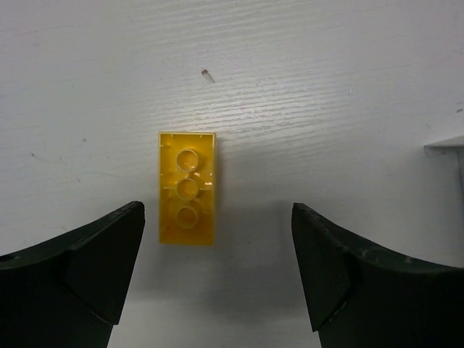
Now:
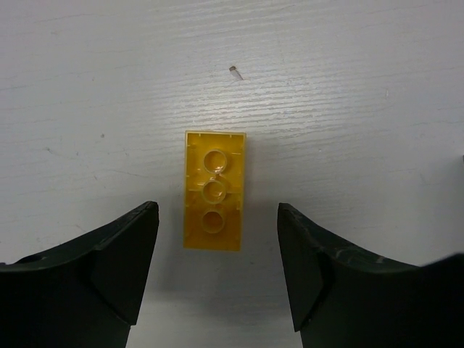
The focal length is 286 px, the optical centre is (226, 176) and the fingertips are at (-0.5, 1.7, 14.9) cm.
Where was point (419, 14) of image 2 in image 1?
[376, 15]
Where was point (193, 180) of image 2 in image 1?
[167, 178]
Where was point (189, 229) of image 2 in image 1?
[165, 225]
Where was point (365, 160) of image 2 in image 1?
[333, 154]
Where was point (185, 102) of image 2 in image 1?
[161, 105]
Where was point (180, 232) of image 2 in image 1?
[156, 228]
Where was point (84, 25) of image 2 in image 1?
[63, 36]
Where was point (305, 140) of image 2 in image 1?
[276, 137]
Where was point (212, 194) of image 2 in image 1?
[185, 191]
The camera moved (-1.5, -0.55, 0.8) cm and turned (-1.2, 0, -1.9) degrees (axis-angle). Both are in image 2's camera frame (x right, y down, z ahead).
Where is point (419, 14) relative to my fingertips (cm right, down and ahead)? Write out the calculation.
In image 1: (376, 15)
Lens distortion: small
Corrected for the turn = (376, 15) rotated by (1.2, 0, 1.9) degrees = (383, 12)
Parallax in x = 383 − 419 = -36 px
Pixels from centre = 383 − 226 = 157 px
Depth = (focal length × move right − pixels from centre × move ahead) / parallax = (286 × (-1.5) − 157 × 0.8) / (-36) = (-429 − 125.6) / (-36) = -554.6 / (-36) = 15.4 cm
Right of the camera ≈ 10.5 cm
Down from the camera ≈ -8.9 cm
From the fingertips = (right, down, depth) − fingertips = (10.5, -8.9, 15.4) − (-0.5, 1.7, 14.9) = (11.0, -10.6, 0.5) cm
Would the fingertips close on that exact spot? no
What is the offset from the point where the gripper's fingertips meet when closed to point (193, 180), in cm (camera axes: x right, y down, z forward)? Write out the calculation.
In image 1: (167, 178)
Lens distortion: small
Corrected for the turn = (167, 178) rotated by (1.2, 0, 1.9) degrees = (167, 170)
Parallax in x = 167 − 193 = -26 px
Pixels from centre = 167 − 226 = -59 px
Depth = (focal length × move right − pixels from centre × move ahead) / parallax = (286 × (-1.5) − (-59) × 0.8) / (-26) = (-429 − (-47.2)) / (-26) = -381.8 / (-26) = 14.7 cm
Right of the camera = (x − centre x) × depth / focal length = (193 − 226) × 14.7 / 286 = -1.7 cm
Down from the camera = (y − centre y) × depth / focal length = (180 − 176) × 14.7 / 286 = 0.2 cm
From the fingertips = (right, down, depth) − fingertips = (-1.7, 0.2, 14.7) − (-0.5, 1.7, 14.9) = (-1.2, -1.5, -0.2) cm
Would the fingertips close on that exact spot? maybe
